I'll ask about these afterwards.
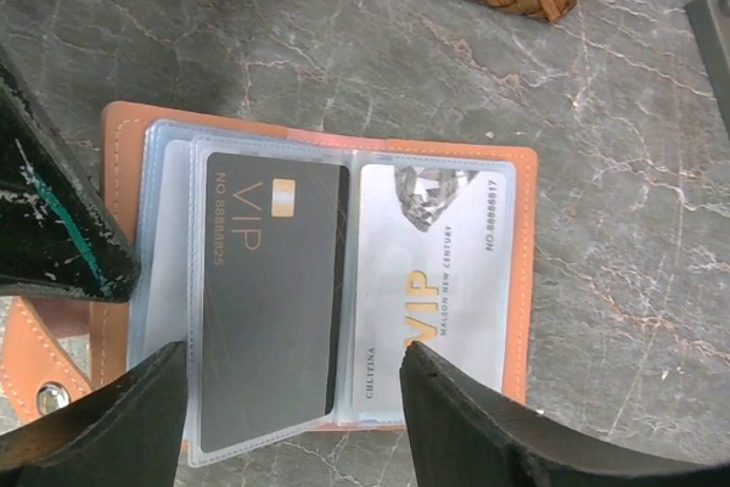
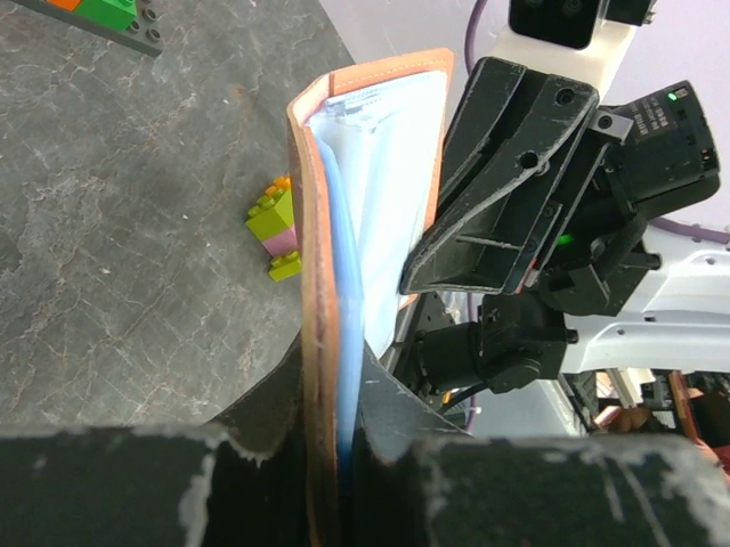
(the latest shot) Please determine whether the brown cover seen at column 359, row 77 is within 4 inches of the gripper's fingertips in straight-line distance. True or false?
True
